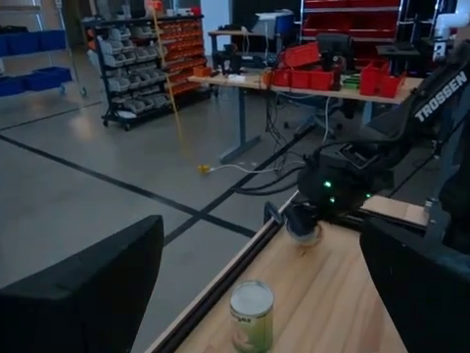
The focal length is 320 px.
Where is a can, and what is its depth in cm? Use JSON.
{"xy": [252, 299], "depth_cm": 46.8}
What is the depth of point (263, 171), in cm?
284.4
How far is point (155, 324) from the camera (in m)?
1.50
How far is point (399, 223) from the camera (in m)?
0.78
